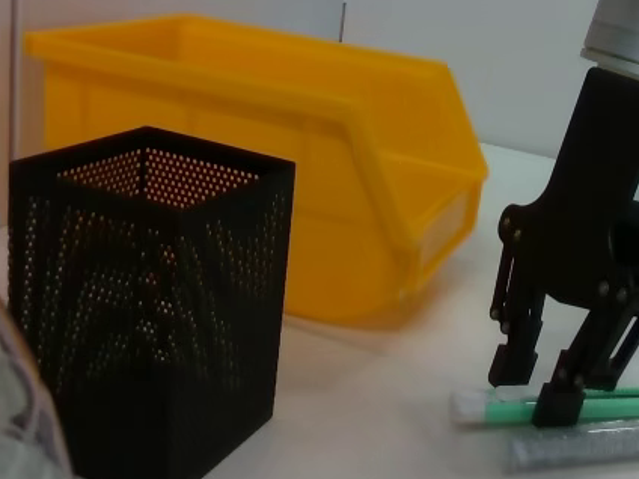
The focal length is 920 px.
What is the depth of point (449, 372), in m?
0.436
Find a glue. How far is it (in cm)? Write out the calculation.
Position in the image: (629, 442)
Endpoints: (622, 419), (626, 461)
Apparent span = sqrt((626 - 622)^2 + (461 - 419)^2) = 42 px
Physical span: about 1.7 cm
Depth = focal length * physical span / apparent span = 920 * 1.7 / 42 = 37.2 cm
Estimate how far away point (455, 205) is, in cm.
50.7
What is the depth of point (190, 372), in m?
0.314
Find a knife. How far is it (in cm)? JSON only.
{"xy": [629, 396], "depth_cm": 42.4}
